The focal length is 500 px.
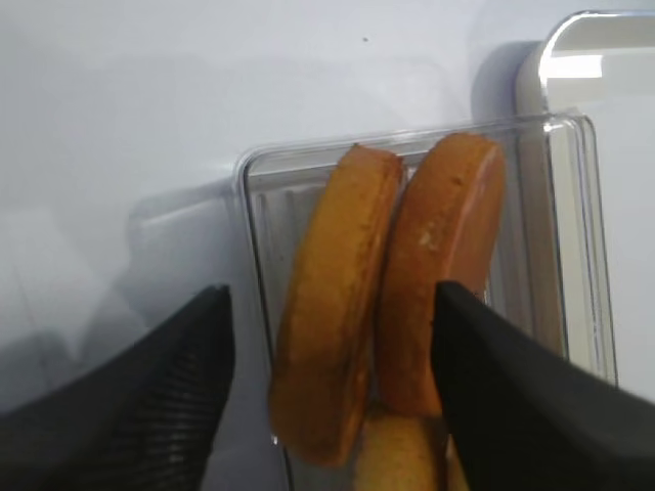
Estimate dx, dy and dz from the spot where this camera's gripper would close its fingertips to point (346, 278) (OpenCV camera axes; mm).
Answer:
(3, -15, -7)

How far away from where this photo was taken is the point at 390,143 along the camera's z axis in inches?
8.48

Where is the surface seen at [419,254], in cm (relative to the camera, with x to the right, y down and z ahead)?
(2.4, 0.8, 13.2)

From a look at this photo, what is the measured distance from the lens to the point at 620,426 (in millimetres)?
61

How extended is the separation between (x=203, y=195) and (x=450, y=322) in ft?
0.38

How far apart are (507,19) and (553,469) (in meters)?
0.22

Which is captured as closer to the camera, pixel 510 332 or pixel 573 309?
pixel 510 332

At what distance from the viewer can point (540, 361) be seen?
8.2cm

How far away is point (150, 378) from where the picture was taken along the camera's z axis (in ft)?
0.25

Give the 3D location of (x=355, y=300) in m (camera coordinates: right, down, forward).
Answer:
(0.006, 0.018, 0.115)

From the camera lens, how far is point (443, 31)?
0.22 meters

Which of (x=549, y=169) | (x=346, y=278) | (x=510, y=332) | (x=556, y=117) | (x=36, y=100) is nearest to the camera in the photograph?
(x=510, y=332)

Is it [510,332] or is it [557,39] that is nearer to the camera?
[510,332]

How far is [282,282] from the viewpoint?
0.20 m

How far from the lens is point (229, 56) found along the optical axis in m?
0.19

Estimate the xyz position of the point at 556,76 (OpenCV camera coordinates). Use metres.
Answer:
(0.109, -0.070, 0.243)

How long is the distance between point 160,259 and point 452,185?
10.9 centimetres

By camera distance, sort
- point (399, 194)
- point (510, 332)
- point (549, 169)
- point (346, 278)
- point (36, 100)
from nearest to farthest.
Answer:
1. point (510, 332)
2. point (346, 278)
3. point (399, 194)
4. point (36, 100)
5. point (549, 169)

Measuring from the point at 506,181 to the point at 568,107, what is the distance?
0.05 metres

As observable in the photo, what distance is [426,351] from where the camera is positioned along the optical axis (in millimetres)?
134

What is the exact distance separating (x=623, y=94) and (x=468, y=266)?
171mm

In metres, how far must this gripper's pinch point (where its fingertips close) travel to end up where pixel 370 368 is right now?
0.03

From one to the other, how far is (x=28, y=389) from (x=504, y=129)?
0.22 m

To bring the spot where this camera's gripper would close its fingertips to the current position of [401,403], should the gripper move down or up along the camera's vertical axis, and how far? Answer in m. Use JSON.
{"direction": "down", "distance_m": 0.025}

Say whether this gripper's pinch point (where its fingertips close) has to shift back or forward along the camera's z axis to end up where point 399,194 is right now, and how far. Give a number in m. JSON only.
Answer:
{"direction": "forward", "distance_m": 0.020}

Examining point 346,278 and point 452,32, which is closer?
point 346,278

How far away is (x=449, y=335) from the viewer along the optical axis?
0.353 ft
